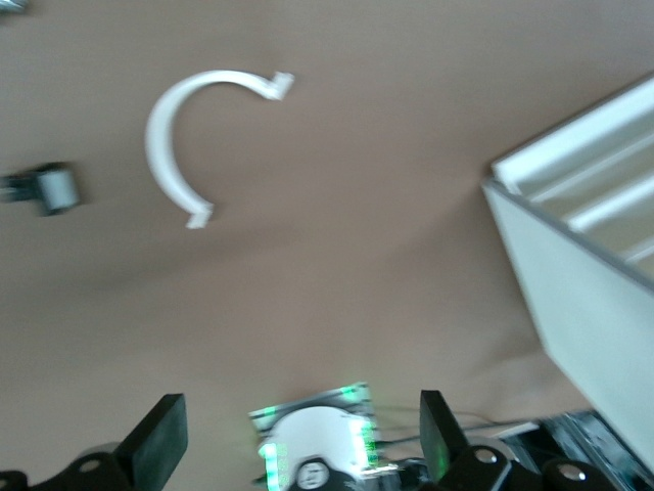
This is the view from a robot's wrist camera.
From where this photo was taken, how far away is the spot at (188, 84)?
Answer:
399 mm
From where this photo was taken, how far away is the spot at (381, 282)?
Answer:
561 mm
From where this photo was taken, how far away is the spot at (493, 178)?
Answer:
501 mm
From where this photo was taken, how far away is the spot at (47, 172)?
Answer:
402 mm
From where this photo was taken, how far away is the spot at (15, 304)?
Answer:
491 mm
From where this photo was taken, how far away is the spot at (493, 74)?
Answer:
447 mm
